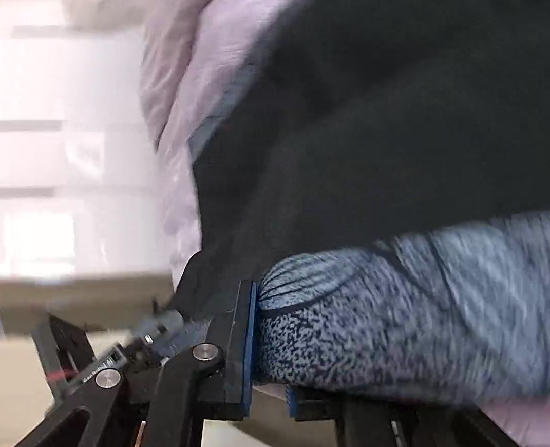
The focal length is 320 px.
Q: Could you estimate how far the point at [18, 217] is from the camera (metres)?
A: 1.14 metres.
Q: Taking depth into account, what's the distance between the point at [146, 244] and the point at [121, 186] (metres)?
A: 0.32 metres.
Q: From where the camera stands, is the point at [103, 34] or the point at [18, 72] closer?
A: The point at [18, 72].
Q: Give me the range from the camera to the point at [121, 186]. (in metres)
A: 1.45 metres.
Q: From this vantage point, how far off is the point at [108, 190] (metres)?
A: 1.41 metres.
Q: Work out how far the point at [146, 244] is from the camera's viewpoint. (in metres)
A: 1.49 metres.
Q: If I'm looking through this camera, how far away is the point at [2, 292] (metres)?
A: 1.09 metres.
